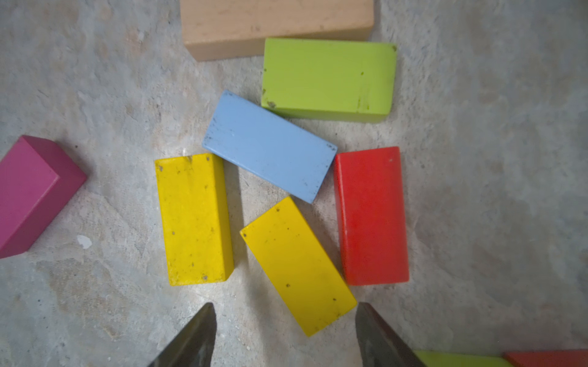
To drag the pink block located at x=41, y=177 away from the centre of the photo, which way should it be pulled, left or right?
Left.

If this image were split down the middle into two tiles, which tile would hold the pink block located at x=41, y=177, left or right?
Left.

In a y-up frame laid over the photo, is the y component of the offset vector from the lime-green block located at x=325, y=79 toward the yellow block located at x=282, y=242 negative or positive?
Negative.

